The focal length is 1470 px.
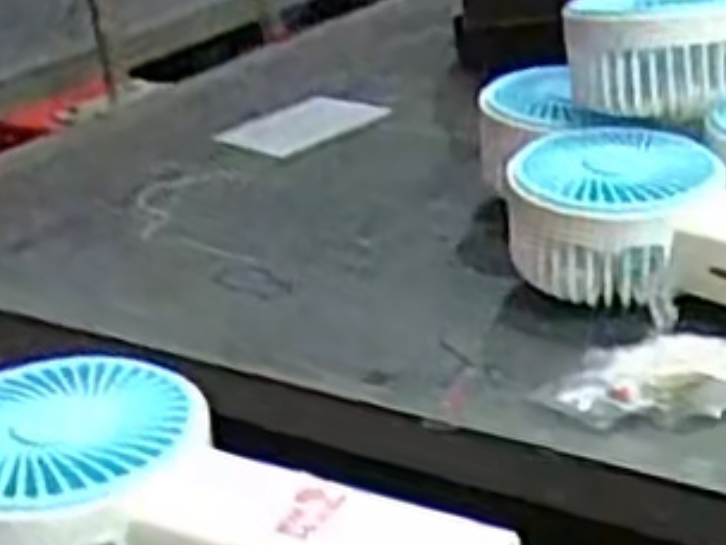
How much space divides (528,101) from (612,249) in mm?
96

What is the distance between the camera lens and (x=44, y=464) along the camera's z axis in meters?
0.33

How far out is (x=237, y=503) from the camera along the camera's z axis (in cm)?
31.5

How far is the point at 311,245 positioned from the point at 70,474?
0.20 metres

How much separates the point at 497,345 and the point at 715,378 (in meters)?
0.07

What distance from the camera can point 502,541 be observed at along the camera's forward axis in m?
0.30

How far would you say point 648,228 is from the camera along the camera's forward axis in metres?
0.41

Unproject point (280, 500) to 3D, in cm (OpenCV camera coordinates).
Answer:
(-1.7, 4.8, 31.3)

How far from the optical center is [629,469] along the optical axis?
1.163ft

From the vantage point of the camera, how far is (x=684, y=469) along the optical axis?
34.9cm

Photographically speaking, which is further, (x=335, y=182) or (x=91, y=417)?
(x=335, y=182)

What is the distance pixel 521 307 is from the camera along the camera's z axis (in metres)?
0.44

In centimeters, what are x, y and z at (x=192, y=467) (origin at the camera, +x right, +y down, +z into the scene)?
(-3.7, 4.2, 32.5)

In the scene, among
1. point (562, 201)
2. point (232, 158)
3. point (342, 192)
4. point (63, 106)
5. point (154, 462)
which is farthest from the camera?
point (63, 106)

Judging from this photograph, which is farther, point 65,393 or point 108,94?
point 108,94

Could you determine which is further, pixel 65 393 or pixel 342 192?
pixel 342 192

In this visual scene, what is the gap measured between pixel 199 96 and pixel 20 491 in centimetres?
40.0

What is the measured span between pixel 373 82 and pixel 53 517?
0.40m

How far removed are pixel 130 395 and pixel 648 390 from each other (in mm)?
130

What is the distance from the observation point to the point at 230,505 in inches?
12.33

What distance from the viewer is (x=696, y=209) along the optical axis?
0.41 meters

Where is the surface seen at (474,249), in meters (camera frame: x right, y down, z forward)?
(0.037, -0.008, 0.494)

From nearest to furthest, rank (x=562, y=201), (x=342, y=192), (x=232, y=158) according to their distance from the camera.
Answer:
(x=562, y=201) < (x=342, y=192) < (x=232, y=158)
